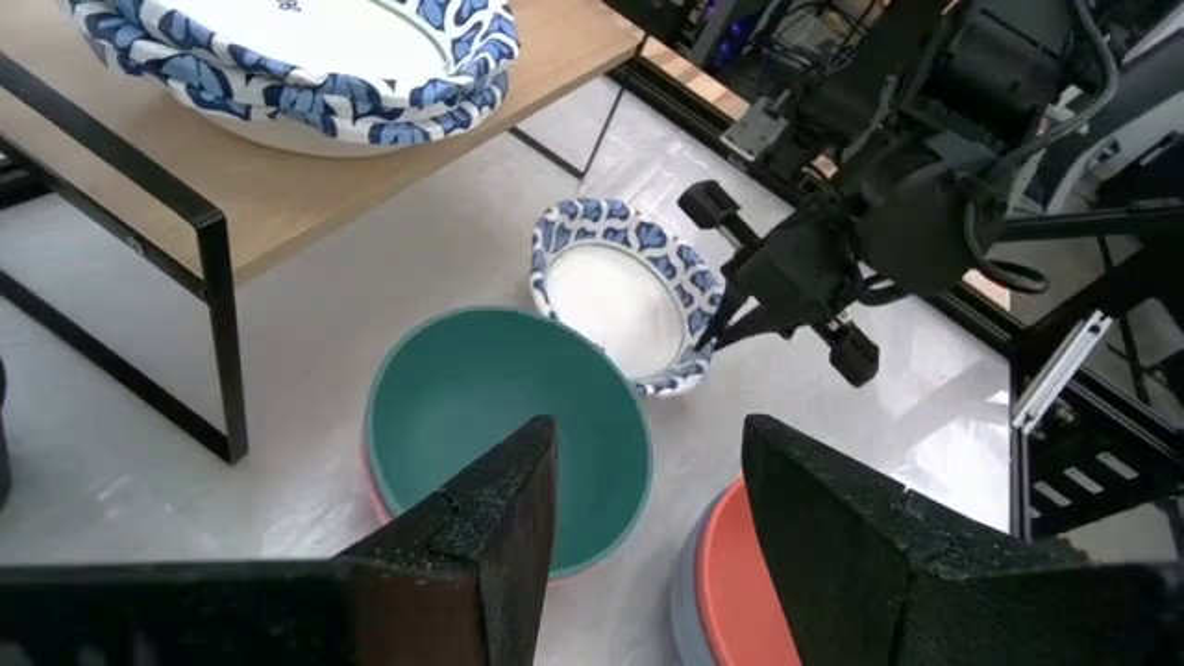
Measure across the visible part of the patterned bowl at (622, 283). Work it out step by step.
Physical span ≈ 17.1 cm
Edge pixels: (541, 218), (710, 356)
Span in the image = sqrt((710 - 541)^2 + (356 - 218)^2) = 218 px
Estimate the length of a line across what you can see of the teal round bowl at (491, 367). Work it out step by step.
Physical span ≈ 14.7 cm
Edge pixels: (376, 378), (648, 488)
Span in the image = sqrt((648 - 376)^2 + (488 - 378)^2) = 293 px
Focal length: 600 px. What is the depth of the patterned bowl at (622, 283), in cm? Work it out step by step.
Distance from the camera = focal length * physical span / span in the image = 600 * 17.1 / 218 = 47.1 cm
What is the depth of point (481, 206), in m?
0.517
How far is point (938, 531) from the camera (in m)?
0.064
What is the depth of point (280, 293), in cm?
38.9
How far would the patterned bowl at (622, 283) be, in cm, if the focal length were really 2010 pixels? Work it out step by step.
Distance from the camera = focal length * physical span / span in the image = 2010 * 17.1 / 218 = 157.7 cm
